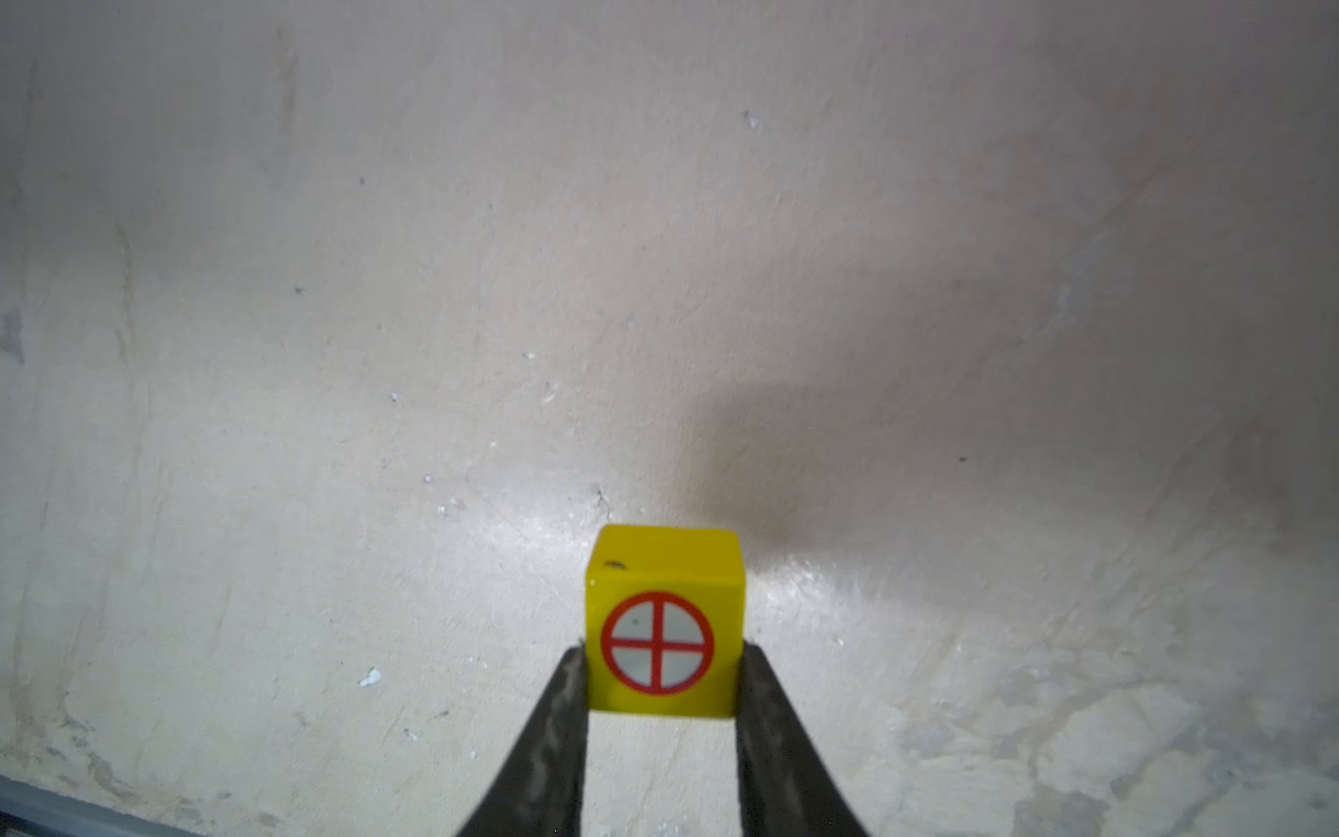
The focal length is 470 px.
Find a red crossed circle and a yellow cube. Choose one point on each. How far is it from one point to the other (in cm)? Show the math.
Red crossed circle: at (657, 643), depth: about 8.6 cm
Yellow cube: at (662, 577), depth: about 8.5 cm
Offset across the image: about 1.2 cm
Depth offset = 8.6 - 8.5 = 0.1 cm
Straight-line distance = sqrt(offset across the image^2 + depth offset^2) = sqrt(1.2^2 + 0.1^2) = 1.2 cm
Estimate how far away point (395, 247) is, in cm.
14.1
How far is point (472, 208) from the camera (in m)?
0.136
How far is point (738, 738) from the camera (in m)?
0.087
